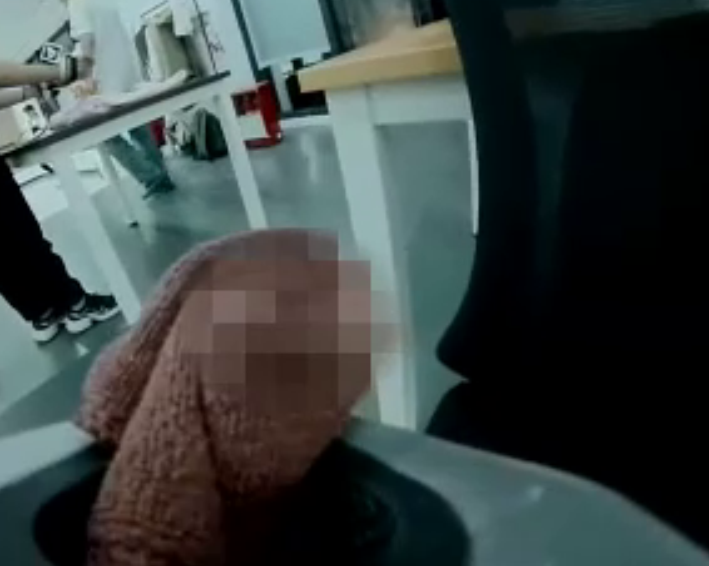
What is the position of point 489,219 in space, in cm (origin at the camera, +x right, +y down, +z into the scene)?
(10.0, -4.4, 28.6)

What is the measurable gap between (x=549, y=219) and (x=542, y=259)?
3.0 cm

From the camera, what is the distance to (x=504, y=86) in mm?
249

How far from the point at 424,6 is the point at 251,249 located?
3066 millimetres

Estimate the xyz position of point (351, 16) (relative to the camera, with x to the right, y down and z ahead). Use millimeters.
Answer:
(104, -2076, 2635)

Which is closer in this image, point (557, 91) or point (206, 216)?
point (557, 91)

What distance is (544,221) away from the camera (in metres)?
0.27

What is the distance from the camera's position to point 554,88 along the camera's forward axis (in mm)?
238

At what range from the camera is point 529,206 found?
0.894 ft

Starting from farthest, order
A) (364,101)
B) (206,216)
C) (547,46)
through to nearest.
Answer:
1. (206,216)
2. (364,101)
3. (547,46)

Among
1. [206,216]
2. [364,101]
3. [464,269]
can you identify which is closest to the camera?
[364,101]

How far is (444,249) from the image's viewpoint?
138.9cm

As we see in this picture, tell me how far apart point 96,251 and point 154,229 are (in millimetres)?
1148

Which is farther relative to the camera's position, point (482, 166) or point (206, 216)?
point (206, 216)

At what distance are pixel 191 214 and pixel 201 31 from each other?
1.94 m

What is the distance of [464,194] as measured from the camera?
5.554ft

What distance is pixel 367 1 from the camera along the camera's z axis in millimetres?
2516

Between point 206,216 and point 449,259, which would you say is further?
point 206,216

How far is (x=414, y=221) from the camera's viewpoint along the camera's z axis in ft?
5.16

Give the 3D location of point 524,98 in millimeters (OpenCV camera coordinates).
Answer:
(122, -118, 248)

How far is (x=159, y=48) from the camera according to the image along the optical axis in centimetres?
256.2

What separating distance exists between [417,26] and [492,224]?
289.7 cm

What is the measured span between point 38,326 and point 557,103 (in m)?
1.67
